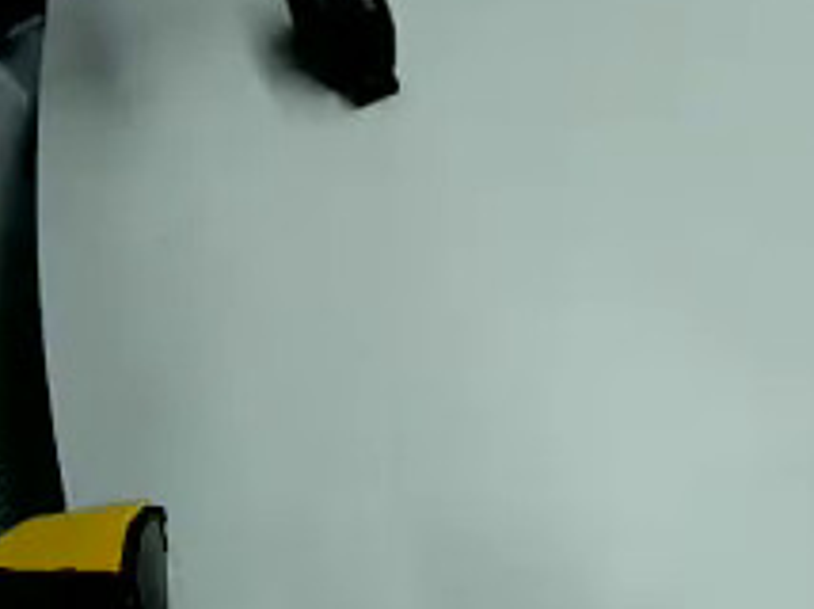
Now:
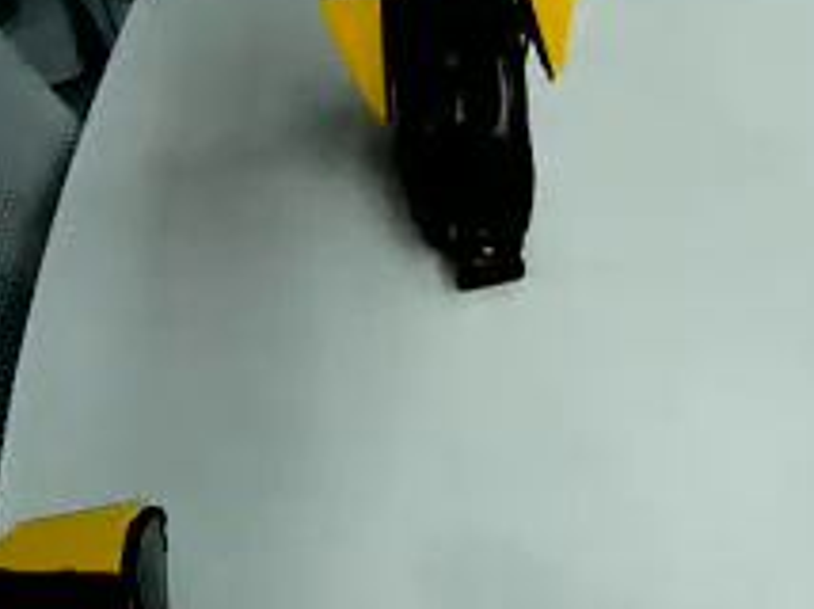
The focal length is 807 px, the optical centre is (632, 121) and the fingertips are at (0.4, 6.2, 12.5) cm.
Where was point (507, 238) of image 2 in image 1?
[384, 72]
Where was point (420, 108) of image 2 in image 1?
out of view
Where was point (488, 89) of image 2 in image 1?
out of view
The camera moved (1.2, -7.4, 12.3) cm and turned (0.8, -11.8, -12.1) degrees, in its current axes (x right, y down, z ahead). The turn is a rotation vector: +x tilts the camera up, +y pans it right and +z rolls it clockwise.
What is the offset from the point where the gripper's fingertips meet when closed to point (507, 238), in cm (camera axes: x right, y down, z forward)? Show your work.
Same point in image 1: (384, 72)
Lens distortion: small
Without the rotation = (384, 72) rotated by (-0.8, 11.8, 12.1) degrees = (570, 53)
Shift in y = 53 - 238 = -185 px
Pixels from centre = 53 - 121 = -68 px
Depth = (focal length × move down - pixels from centre × move ahead) / shift = (807 × (-7.4) - (-68) × 12.3) / (-185) = (-5971.8 - (-836.4)) / (-185) = -5135.4 / (-185) = 27.8 cm
Right of the camera = (x - centre x) × depth / focal length = (507 - 632) × 27.8 / 807 = -4.3 cm
Down from the camera = (y - centre y) × depth / focal length = (238 - 121) × 27.8 / 807 = 4.0 cm
From the fingertips = (right, down, depth) - fingertips = (-4.3, 4.0, 27.8) - (0.4, 6.2, 12.5) = (-4.7, -2.2, 15.3) cm
Is that point where the fingertips would close? no
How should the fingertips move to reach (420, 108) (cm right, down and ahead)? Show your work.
Same point in image 1: out of view, so can't triangulate
Depth by eye ≈ 26.3 cm
Right of the camera ≈ -7.1 cm
Down from the camera ≈ -0.4 cm
From the fingertips = (right, down, depth) - fingertips = (-7.1, -0.4, 26.3) - (0.4, 6.2, 12.5) = (-7.5, -6.6, 13.8) cm
Is that point where the fingertips would close? no
